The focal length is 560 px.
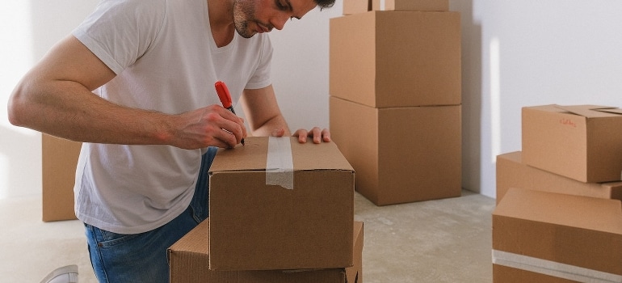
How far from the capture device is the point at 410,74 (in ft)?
9.80

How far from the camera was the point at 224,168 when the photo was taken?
86 cm

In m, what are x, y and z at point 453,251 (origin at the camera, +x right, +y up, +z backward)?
(0.58, -0.45, -2.29)

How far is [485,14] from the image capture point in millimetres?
3113

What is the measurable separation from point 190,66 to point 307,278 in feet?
1.84

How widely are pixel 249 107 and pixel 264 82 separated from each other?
10cm

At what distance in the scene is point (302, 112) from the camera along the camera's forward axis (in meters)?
3.92

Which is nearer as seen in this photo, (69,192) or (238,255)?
(238,255)

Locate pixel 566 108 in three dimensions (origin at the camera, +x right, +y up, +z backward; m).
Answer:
(0.94, 0.12, -2.05)

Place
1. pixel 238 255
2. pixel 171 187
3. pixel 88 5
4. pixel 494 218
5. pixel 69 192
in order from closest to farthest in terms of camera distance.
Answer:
pixel 238 255 < pixel 171 187 < pixel 494 218 < pixel 69 192 < pixel 88 5

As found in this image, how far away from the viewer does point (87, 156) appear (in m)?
1.24

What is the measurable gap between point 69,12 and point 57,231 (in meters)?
1.43

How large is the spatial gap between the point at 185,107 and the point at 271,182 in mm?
481

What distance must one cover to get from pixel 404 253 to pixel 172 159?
1.29 metres

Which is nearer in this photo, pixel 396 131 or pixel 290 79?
pixel 396 131

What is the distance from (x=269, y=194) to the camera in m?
0.84

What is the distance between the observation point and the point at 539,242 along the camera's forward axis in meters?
1.48

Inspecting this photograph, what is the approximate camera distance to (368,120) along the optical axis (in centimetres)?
305

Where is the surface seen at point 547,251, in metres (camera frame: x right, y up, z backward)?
(0.62, -0.29, -1.47)

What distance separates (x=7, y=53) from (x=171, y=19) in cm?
267

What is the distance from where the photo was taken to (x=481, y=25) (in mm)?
3139

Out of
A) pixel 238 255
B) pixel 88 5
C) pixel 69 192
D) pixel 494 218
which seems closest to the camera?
pixel 238 255
